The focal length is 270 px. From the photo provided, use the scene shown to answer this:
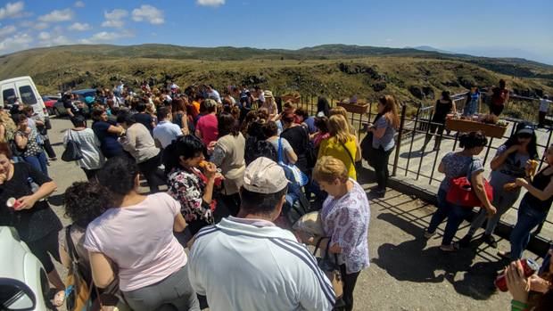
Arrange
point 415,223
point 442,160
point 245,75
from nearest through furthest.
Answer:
point 442,160
point 415,223
point 245,75

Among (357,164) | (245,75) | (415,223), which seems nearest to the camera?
(415,223)

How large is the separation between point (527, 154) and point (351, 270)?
2772 millimetres

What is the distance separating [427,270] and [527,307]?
1825mm

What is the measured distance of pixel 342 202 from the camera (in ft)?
6.97

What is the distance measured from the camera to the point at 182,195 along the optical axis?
102 inches

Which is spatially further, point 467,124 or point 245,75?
point 245,75

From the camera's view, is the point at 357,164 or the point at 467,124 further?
the point at 357,164

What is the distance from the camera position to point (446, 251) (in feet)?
12.0

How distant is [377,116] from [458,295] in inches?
108

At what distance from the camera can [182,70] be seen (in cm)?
5512

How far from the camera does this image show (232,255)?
127 centimetres

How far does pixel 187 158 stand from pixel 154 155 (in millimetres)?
2387

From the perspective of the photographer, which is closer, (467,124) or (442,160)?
(442,160)

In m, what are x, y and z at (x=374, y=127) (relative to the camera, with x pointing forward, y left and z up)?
(4.58, -1.67, 0.47)

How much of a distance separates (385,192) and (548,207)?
97.4 inches

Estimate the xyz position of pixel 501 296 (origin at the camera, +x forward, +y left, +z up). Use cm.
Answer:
(301, -253, -158)

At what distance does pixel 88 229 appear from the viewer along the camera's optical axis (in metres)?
1.74

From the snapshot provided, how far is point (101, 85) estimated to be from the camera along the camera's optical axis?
49188 millimetres

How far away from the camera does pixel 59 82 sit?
56.4 m

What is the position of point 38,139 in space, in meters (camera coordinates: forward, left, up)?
(5.55, 4.93, 0.33)

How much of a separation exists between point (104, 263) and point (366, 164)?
537 cm

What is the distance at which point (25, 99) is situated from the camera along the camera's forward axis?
12.0 m
